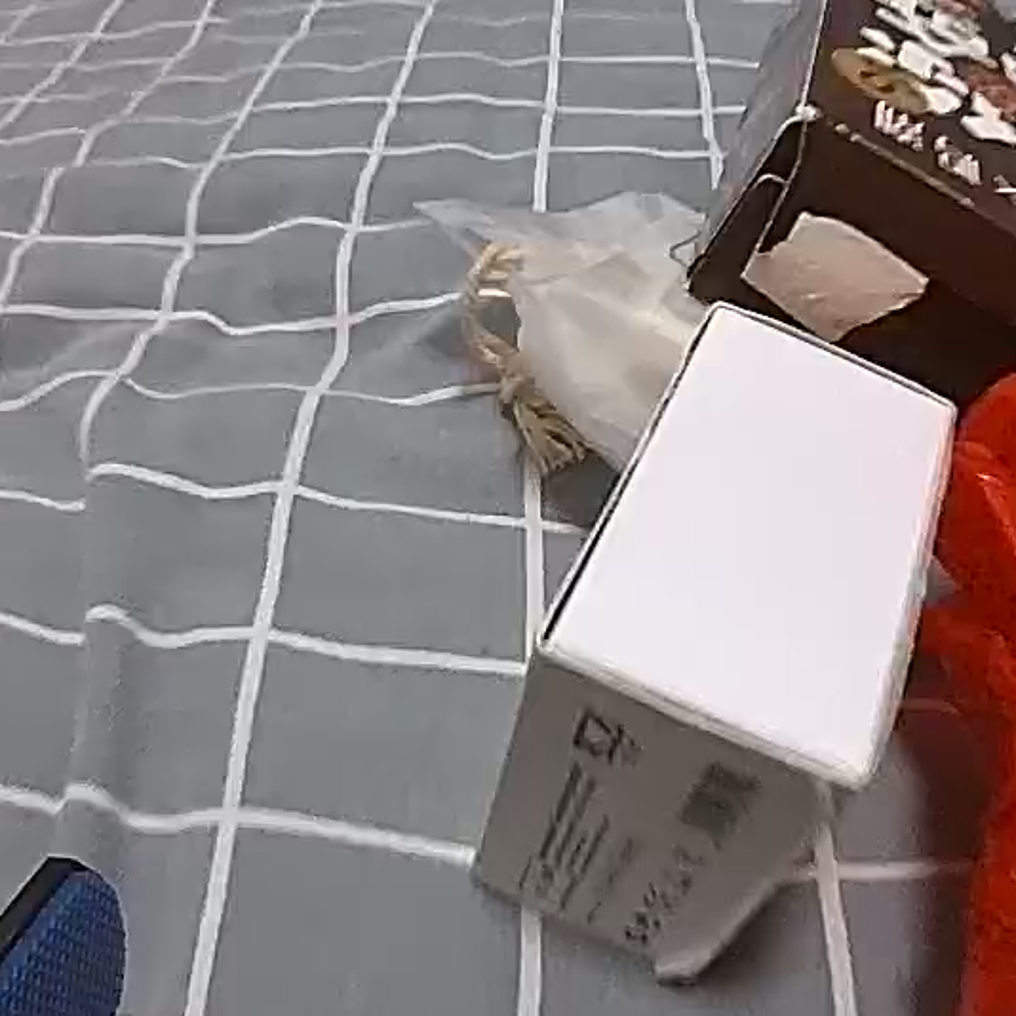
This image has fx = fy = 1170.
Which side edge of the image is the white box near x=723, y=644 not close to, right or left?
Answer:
left
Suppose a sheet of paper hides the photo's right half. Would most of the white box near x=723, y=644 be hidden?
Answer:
yes
